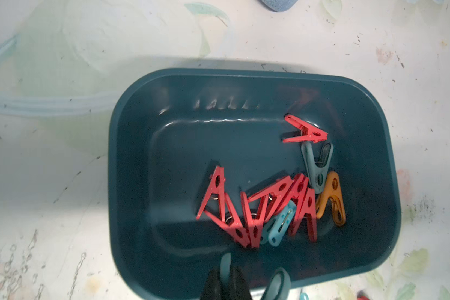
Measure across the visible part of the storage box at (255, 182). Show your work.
True span ≈ 24.3 cm
Edges: (108, 192), (396, 174)
Span in the image = √((396 − 108)² + (192 − 174)²) = 289 px
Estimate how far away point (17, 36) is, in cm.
18.3
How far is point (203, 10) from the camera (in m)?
0.224
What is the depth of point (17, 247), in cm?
16.6
